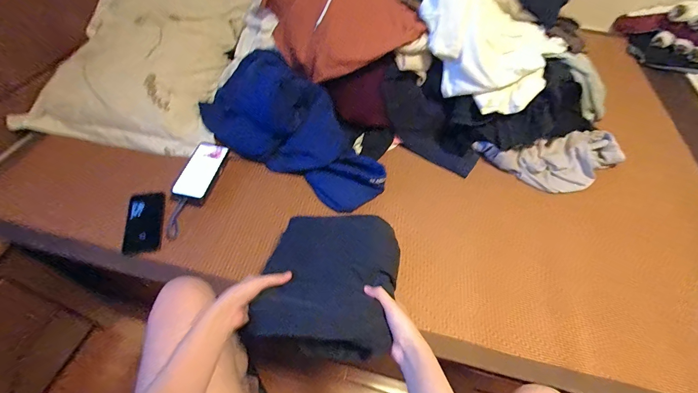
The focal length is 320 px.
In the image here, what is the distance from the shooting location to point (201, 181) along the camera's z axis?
2.662 feet

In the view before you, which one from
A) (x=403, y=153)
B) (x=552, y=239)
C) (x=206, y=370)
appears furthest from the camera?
(x=403, y=153)

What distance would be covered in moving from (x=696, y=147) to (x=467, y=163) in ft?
2.95

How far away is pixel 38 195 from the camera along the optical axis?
1003 mm

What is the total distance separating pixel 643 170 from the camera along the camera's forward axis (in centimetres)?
119.1

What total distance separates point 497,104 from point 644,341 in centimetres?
58.1

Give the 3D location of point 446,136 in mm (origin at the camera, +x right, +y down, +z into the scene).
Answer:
(266, -163, 886)

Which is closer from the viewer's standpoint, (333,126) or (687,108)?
(333,126)

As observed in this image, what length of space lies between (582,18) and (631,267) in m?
1.89

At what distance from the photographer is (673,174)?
1.10 metres

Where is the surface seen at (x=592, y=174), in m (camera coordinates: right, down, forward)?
(0.646, -0.057, 0.856)

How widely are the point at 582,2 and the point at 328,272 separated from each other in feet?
7.57

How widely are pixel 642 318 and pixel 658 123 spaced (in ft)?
3.17

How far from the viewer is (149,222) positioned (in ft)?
2.42

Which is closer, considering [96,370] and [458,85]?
[458,85]

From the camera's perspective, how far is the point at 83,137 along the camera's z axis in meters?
0.83

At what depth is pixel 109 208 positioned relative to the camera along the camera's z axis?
1.14 m

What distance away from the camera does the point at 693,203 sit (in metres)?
1.04

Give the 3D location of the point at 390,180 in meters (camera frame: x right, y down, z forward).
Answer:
(0.110, -0.042, 0.853)

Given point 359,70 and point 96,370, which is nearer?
point 359,70

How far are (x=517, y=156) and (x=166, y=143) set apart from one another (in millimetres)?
935

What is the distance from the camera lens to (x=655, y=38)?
1.30 metres

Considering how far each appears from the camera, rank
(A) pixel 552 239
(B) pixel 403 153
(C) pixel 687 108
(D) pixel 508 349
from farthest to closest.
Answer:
1. (C) pixel 687 108
2. (B) pixel 403 153
3. (A) pixel 552 239
4. (D) pixel 508 349
